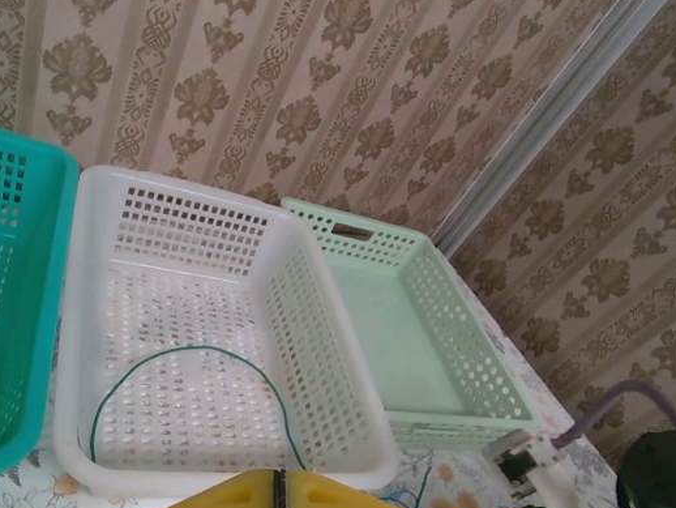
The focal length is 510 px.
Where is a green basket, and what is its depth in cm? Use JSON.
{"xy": [452, 396], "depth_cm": 66.3}
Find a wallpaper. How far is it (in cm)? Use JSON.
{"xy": [573, 261], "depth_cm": 80.2}
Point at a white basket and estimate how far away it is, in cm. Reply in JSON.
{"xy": [179, 263], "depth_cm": 60.6}
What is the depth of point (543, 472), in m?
0.335
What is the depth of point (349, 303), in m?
0.710
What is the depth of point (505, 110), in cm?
80.5
